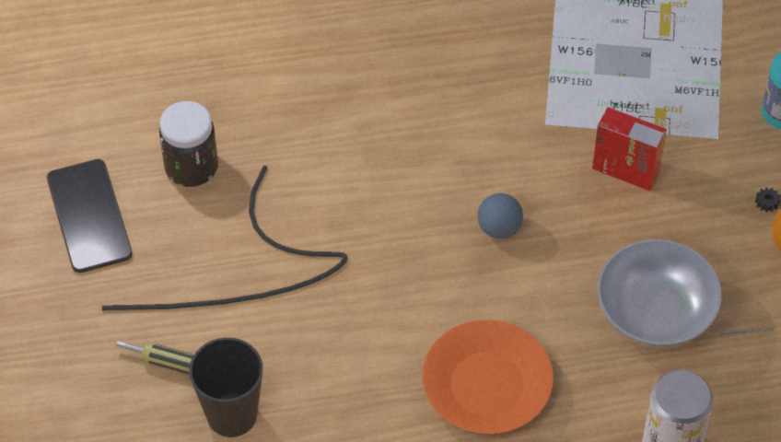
Quick one: depth of the cup at (227, 384)? Tell me briefly. Answer: 2.53 metres or so.
Roughly how far is the cup at (227, 384) from the can at (679, 408) in the actual scene? Tell me briefly. Answer: Straight line: 0.51 metres.
Find the depth of the spot at pixel (14, 292). Tell me briefly. Answer: Estimated at 2.63 metres.
Give me the range from the camera to the gear at (765, 203). Answer in a sentence. Answer: The camera is 2.68 metres from the gear at (765, 203).
distance the gear at (765, 203) and the spot at pixel (476, 0)
Answer in a sentence. Answer: It comes to 0.46 metres.
Can you tell how far the can at (679, 408) is from the camera? Tell me briefly. Answer: Approximately 2.40 metres.
What is the distance between the camera and the spot at pixel (489, 37)? Tell me briefly. Answer: About 2.83 metres.
